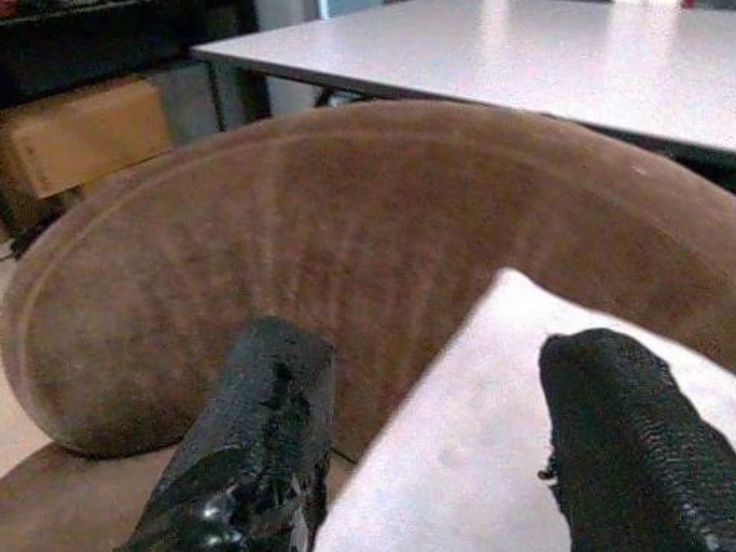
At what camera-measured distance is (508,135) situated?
546 mm

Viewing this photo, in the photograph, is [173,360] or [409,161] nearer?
[409,161]

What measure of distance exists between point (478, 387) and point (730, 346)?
18.7cm

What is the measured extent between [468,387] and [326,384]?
24.7 cm

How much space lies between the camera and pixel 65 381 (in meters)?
0.646

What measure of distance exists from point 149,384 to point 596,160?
51.3 centimetres

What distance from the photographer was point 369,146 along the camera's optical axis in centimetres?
60.5

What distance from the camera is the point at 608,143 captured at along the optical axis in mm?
512

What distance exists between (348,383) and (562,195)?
0.280 metres

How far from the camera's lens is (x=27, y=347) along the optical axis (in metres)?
0.636

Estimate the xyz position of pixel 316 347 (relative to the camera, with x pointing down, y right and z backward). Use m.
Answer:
(0.010, -0.007, -0.085)

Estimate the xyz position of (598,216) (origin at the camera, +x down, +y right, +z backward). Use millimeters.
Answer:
(-46, 180, -464)

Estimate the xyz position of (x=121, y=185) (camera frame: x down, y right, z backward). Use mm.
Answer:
(-99, -269, -674)

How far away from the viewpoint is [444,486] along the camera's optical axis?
0.277 meters

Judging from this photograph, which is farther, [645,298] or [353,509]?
[645,298]

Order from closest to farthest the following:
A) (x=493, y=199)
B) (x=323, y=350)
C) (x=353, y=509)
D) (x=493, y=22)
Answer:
(x=323, y=350) < (x=353, y=509) < (x=493, y=199) < (x=493, y=22)

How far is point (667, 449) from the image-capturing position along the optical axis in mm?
64

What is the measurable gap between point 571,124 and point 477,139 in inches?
3.42

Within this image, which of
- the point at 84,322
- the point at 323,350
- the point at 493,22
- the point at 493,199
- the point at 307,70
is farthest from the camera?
the point at 493,22

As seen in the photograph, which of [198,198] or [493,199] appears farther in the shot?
[198,198]

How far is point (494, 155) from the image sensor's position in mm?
536

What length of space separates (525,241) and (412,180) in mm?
131

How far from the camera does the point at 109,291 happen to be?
2.098ft
